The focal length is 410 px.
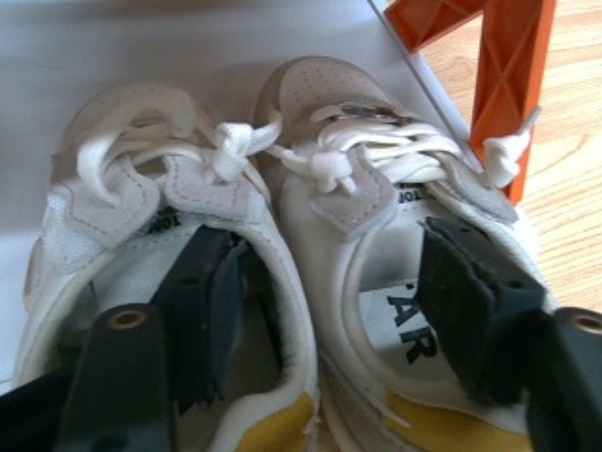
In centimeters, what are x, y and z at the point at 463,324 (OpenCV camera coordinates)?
(3.2, 1.9, 8.0)

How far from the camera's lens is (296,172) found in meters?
0.101

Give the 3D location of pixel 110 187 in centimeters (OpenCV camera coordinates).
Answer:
(-4.1, -0.8, 8.7)

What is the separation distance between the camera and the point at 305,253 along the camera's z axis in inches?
3.72

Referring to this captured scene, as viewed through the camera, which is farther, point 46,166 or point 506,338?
point 46,166

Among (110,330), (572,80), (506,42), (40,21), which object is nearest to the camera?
(110,330)

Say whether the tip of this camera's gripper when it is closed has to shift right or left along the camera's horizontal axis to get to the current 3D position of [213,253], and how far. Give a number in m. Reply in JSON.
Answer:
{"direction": "left", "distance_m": 0.024}

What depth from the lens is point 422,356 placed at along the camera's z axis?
93 mm

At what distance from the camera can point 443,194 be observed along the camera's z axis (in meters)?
0.097

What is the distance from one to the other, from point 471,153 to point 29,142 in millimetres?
202

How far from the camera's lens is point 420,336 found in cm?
9.6

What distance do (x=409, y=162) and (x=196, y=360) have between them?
64 mm

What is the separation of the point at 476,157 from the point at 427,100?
0.041 meters

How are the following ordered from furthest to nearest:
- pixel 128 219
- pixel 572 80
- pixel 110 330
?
pixel 572 80 → pixel 128 219 → pixel 110 330

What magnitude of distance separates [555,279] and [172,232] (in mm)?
172

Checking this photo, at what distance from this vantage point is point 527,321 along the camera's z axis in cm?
7.2

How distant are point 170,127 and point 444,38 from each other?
228 mm

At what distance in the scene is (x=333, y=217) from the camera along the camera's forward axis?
0.295 feet

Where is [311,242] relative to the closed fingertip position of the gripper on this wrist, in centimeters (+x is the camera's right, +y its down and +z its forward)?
(-0.5, -0.4, -2.0)

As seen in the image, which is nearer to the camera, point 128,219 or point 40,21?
point 128,219

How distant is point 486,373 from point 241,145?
68 mm

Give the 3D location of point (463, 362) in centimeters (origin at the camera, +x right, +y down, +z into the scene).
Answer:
(3.2, 2.7, 8.0)

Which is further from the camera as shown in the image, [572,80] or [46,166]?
[572,80]

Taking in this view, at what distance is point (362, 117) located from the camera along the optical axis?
11.0 centimetres

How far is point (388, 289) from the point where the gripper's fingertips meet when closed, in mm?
22

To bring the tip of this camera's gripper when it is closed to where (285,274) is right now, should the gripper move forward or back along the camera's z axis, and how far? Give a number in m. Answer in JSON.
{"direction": "back", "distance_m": 0.028}

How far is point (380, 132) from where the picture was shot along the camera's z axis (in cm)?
10.1
